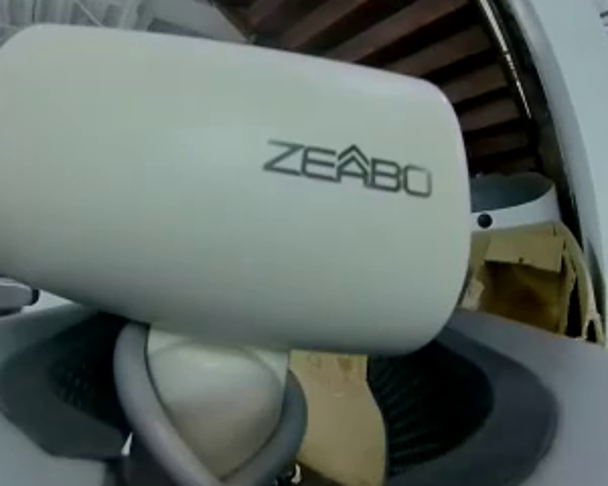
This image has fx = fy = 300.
Which is nearer to us in this shot, pixel (339, 302) or pixel (136, 17)?
(A) pixel (339, 302)
(B) pixel (136, 17)
Answer:
(A) pixel (339, 302)
For this image, determine the depth of the barrel at pixel (217, 179).
(A) 82 millimetres
(B) 47 millimetres
Answer:
(B) 47 millimetres
So how much further back is pixel (148, 325) than pixel (92, 114), then?
(A) 24 millimetres
(B) 13 millimetres
Answer:
(A) 24 millimetres
Who's closer to the camera, pixel (422, 86) or pixel (517, 90)?
(A) pixel (517, 90)
(B) pixel (422, 86)
Answer:
(B) pixel (422, 86)
Find the depth of pixel (335, 221).
(A) 29 millimetres
(B) 52 millimetres
Answer:
(B) 52 millimetres
